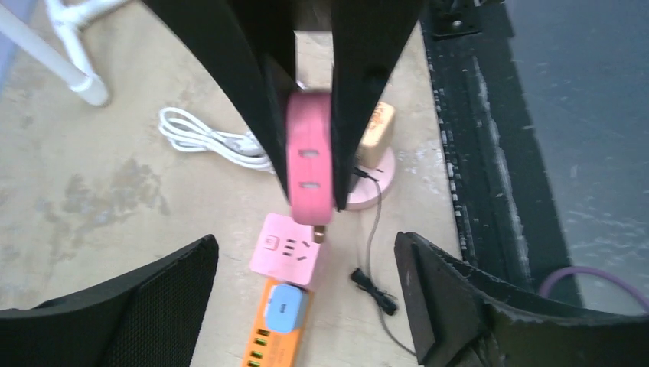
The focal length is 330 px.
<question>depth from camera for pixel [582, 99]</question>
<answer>Around 41.7 cm.</answer>
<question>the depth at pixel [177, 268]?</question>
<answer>Around 10.4 cm.</answer>
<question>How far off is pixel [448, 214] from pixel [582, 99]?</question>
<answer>Around 23.3 cm.</answer>
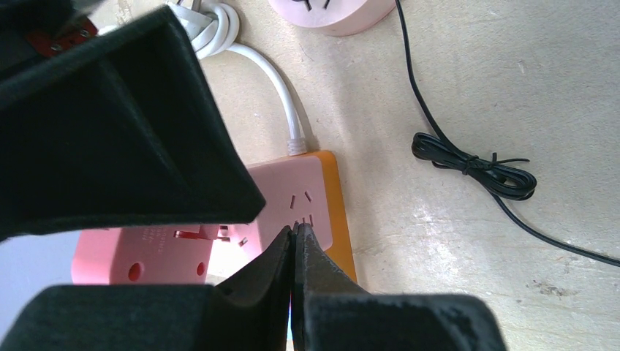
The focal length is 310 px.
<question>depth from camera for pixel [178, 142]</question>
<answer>Around 10.2 cm.</answer>
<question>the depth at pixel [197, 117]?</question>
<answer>Around 10.5 cm.</answer>
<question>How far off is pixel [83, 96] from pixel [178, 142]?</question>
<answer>Around 2.8 cm.</answer>
